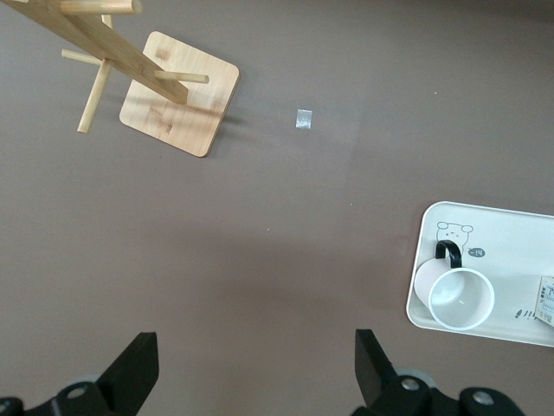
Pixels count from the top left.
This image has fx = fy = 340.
Operator question: is the thin black handle to the gripper's left in this view? no
Suppose you drive the end effector forward by 0.85m. Would you still come up short of the thin black handle? no
